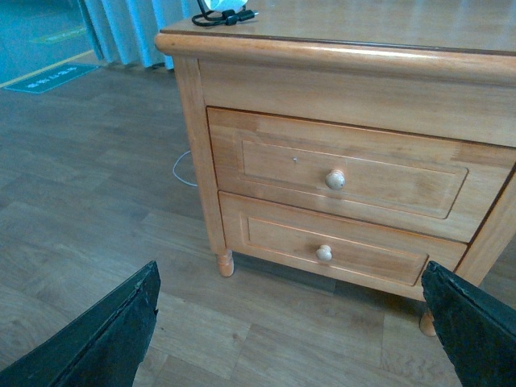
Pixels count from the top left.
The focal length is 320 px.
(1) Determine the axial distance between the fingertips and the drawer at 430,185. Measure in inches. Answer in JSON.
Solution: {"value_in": 10.8}
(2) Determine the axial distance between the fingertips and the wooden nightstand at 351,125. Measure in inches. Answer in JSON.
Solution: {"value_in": 11.8}
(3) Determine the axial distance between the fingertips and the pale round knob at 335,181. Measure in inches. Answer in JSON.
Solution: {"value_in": 11.7}
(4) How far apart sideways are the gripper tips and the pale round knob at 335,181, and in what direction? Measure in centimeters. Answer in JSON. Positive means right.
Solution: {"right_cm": 9.2}
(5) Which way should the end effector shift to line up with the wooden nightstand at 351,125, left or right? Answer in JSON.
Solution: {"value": "right"}
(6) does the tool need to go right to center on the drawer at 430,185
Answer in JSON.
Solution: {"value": true}
